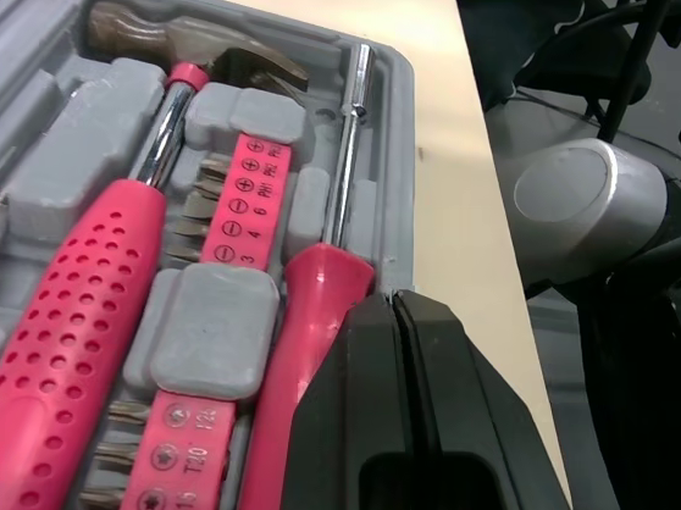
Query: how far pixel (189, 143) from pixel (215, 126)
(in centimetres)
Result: 0.9
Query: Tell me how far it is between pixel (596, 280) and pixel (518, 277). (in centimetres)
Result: 14.6
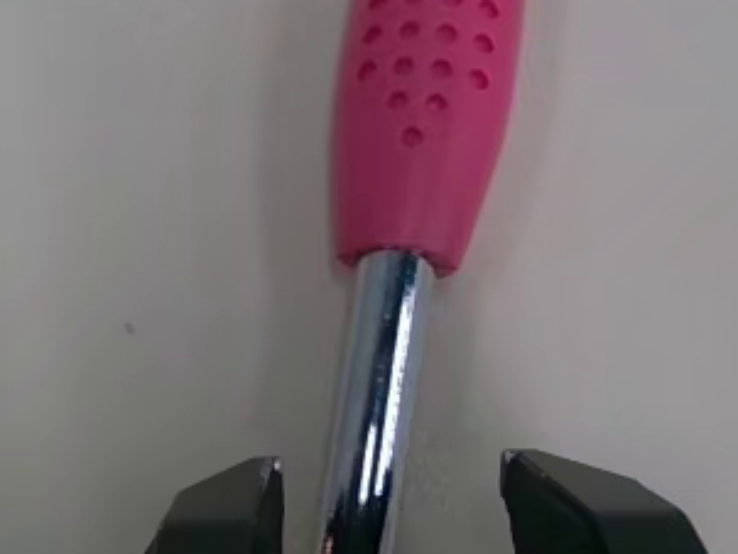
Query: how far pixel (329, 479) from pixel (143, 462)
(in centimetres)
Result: 2.7
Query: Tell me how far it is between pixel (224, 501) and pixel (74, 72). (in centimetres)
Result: 7.9
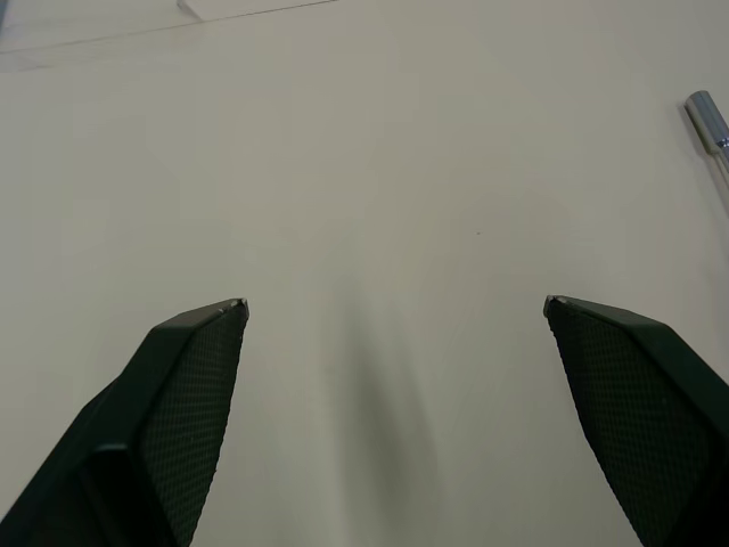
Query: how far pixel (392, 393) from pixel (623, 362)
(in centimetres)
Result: 10.5
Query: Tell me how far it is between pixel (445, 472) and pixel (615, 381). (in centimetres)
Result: 9.3
